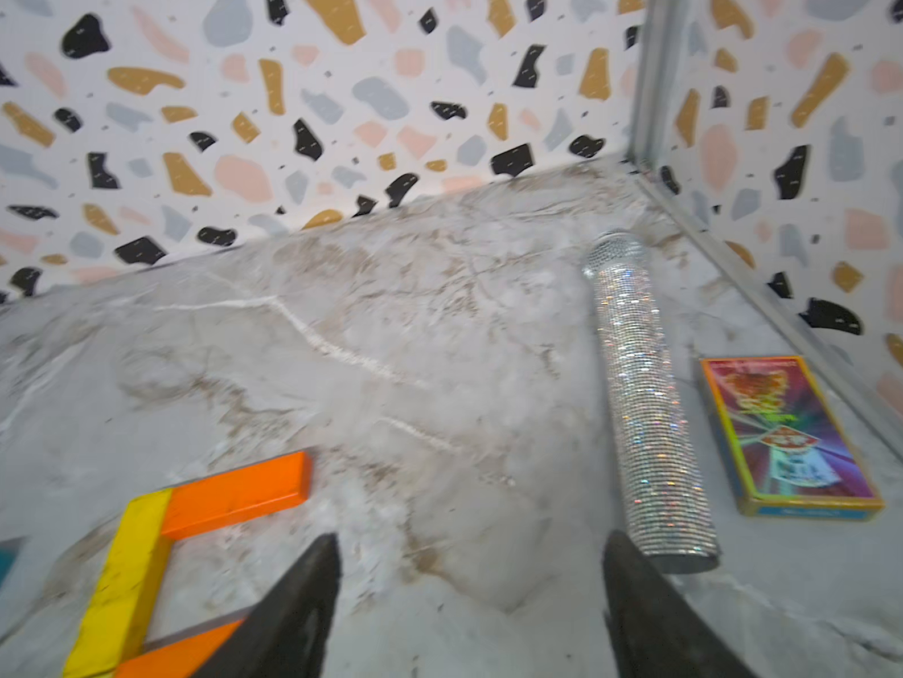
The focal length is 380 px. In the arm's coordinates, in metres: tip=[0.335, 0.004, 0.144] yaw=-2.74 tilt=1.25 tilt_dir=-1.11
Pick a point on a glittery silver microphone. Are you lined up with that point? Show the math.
Glittery silver microphone: at (643, 399)
Where the gripper would land, going straight down: (516, 648)
Offset right in the picture ~ 0.082 m
Offset up in the picture ~ 0.099 m
Picture right, in the arm's axes = (cos(yaw), sin(yaw)) = (cos(-2.74), sin(-2.74)) = (-0.920, -0.391)
Picture up, in the arm's axes = (-sin(yaw), cos(yaw)) = (0.391, -0.920)
Move = offset right * picture right + offset up * picture up = 0.082 * (-0.920, -0.391) + 0.099 * (0.391, -0.920) = (-0.037, -0.123) m
New position = tip + move = (0.335, 0.004) + (-0.037, -0.123) = (0.298, -0.119) m
Distance to move = sqrt((-0.037)**2 + (-0.123)**2) = 0.128 m
Lined up (within 0.02 m)? 0.128 >= 0.02, so no
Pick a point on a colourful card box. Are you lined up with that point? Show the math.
Colourful card box: at (785, 436)
Where the gripper would land, going straight down: (516, 648)
Offset right in the picture ~ 0.156 m
Offset up in the picture ~ 0.083 m
Picture right, in the arm's axes = (cos(yaw), sin(yaw)) = (cos(-2.74), sin(-2.74)) = (-0.920, -0.391)
Picture up, in the arm's axes = (-sin(yaw), cos(yaw)) = (0.391, -0.920)
Move = offset right * picture right + offset up * picture up = 0.156 * (-0.920, -0.391) + 0.083 * (0.391, -0.920) = (-0.111, -0.137) m
New position = tip + move = (0.335, 0.004) + (-0.111, -0.137) = (0.224, -0.133) m
Distance to move = sqrt((-0.111)**2 + (-0.137)**2) = 0.176 m
Lined up (within 0.02 m)? 0.176 >= 0.02, so no
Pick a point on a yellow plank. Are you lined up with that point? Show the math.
Yellow plank: at (122, 582)
Where the gripper would land, going straight down: (516, 648)
Offset right in the picture ~ -0.222 m
Offset up in the picture ~ 0.028 m
Picture right, in the arm's axes = (cos(yaw), sin(yaw)) = (cos(-2.74), sin(-2.74)) = (-0.920, -0.391)
Picture up, in the arm's axes = (-sin(yaw), cos(yaw)) = (0.391, -0.920)
Move = offset right * picture right + offset up * picture up = -0.222 * (-0.920, -0.391) + 0.028 * (0.391, -0.920) = (0.215, 0.061) m
New position = tip + move = (0.335, 0.004) + (0.215, 0.061) = (0.550, 0.065) m
Distance to move = sqrt(0.215**2 + 0.061**2) = 0.223 m
Lined up (within 0.02 m)? 0.223 >= 0.02, so no
